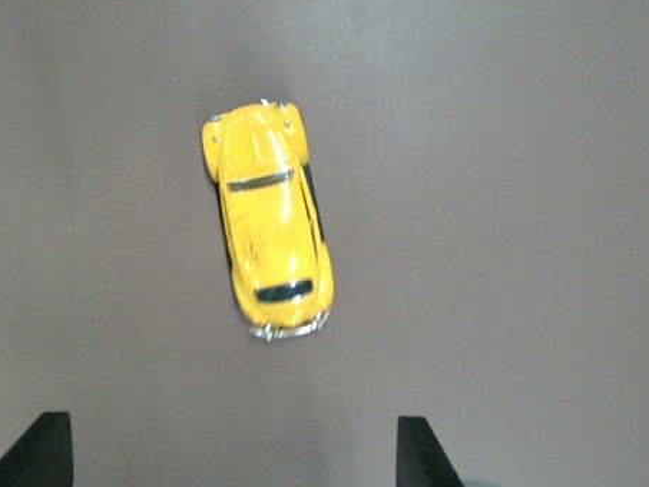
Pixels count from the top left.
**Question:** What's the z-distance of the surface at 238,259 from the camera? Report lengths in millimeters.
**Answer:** Roughly 240 millimeters.

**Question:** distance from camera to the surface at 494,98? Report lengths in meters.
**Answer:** It's 0.271 meters away.

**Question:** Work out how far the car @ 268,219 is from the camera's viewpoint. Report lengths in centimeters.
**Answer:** The car @ 268,219 sits about 23.5 centimeters away.

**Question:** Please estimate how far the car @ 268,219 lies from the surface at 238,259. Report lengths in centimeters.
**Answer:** Just about 2.2 centimeters.

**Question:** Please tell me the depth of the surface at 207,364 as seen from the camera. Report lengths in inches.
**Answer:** Close to 10.7 inches.

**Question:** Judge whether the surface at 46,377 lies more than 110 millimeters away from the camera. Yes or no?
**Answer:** yes

